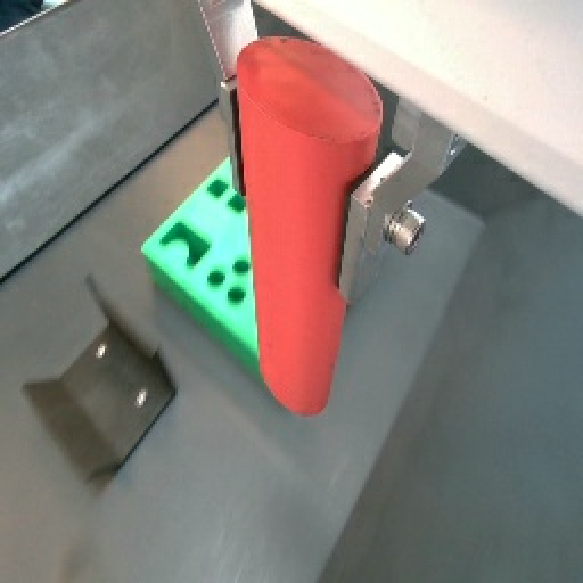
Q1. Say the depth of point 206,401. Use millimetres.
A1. Roughly 400 mm.

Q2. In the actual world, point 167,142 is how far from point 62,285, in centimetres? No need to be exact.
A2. They're about 26 cm apart.

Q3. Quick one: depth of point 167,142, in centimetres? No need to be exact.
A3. Estimated at 62 cm.

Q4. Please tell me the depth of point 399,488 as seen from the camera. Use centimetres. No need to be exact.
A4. It's about 31 cm away.

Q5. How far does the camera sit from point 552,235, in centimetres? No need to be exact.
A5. 39 cm, roughly.

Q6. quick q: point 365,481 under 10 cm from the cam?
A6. no

